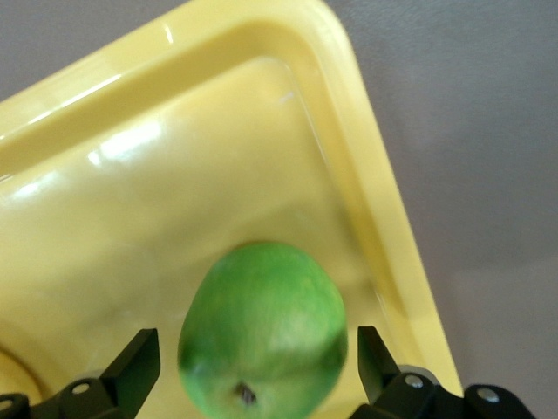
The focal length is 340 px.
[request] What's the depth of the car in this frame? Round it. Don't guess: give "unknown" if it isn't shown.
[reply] unknown
[request] If I'm looking through this camera, how far away is point 148,236? A rough figure will do.
[reply] Roughly 187 mm.
[request] Tell me if point 140,132 is nearer to the camera than 70 mm.
[reply] No.
